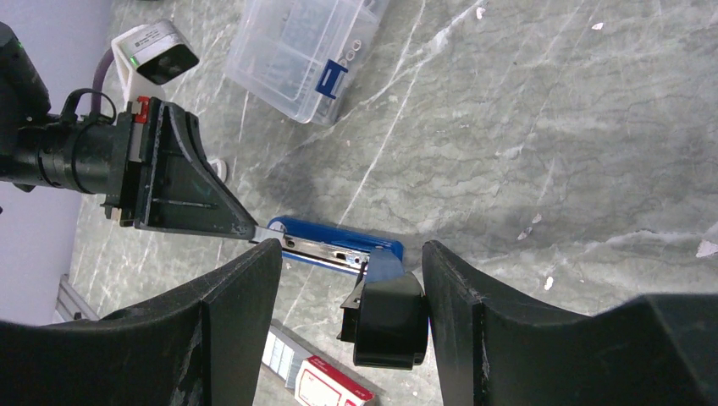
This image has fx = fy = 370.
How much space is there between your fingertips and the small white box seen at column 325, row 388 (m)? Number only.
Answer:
0.194
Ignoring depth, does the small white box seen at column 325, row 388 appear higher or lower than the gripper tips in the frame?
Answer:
lower
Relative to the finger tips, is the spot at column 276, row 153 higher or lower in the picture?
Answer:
higher
